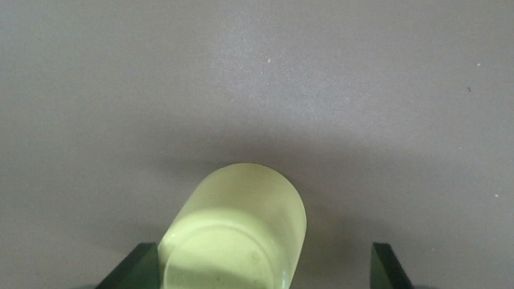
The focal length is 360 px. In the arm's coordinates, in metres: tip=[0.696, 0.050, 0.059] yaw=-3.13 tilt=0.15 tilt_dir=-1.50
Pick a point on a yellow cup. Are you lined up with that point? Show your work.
Yellow cup: at (230, 247)
Where the gripper would land: (268, 252)
Offset right in the picture ≈ -0.014 m
Offset up in the picture ≈ 0.009 m
Picture right, in the arm's axes = (cos(yaw), sin(yaw)) = (cos(-3.13), sin(-3.13)) = (-1.000, -0.012)
Picture up, in the arm's axes = (-sin(yaw), cos(yaw)) = (0.012, -1.000)
Move = offset right * picture right + offset up * picture up = -0.014 * (-1.000, -0.012) + 0.009 * (0.012, -1.000) = (0.014, -0.009) m
New position = tip + move = (0.696, 0.050) + (0.014, -0.009) = (0.710, 0.041) m
Length of the move = sqrt(0.014^2 + (-0.009)^2) = 0.017 m
Lined up (within 0.02 m)? 0.017 < 0.02, so yes
